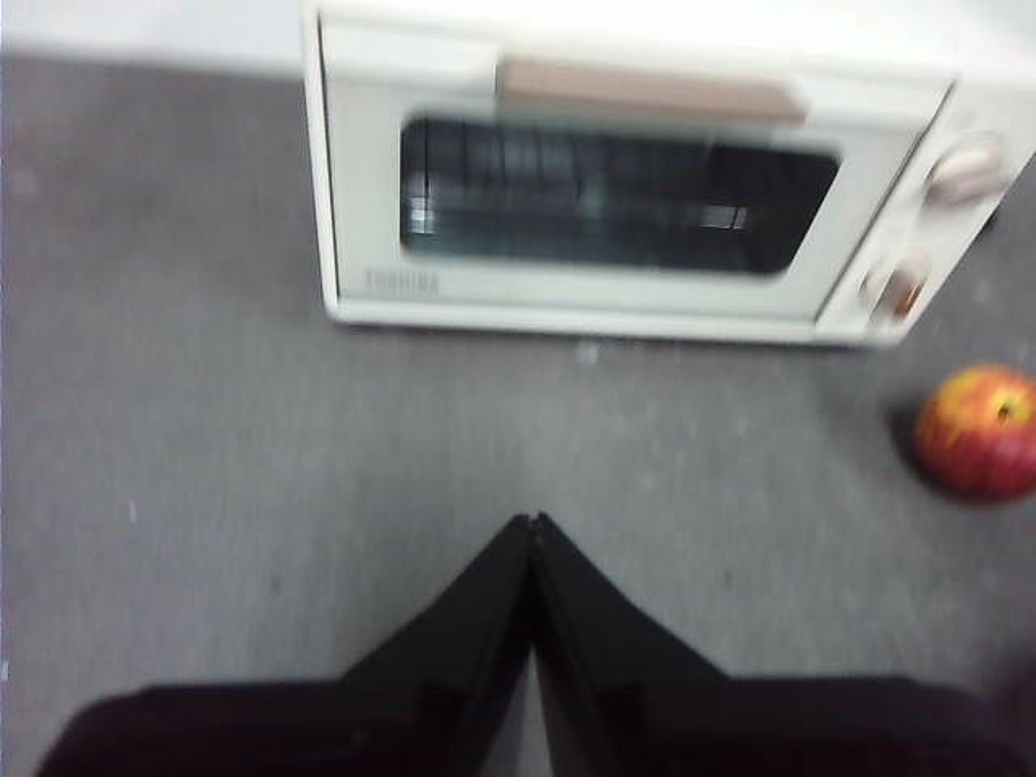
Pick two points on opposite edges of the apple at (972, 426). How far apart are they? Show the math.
True size ≈ 7.5 cm
Endpoints: (972, 366), (972, 499)
Size in the image = 499 - 366 = 133 px
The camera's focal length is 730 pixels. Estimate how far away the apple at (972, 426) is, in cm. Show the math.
Distance = focal length · true size / size in the image = 730 · 7.5 / 133 = 41.2 cm
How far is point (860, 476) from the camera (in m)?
0.432
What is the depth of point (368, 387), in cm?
42.3
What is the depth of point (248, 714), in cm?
5.5
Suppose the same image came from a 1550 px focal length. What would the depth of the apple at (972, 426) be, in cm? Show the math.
Distance = focal length · true size / size in the image = 1550 · 7.5 / 133 = 87.4 cm
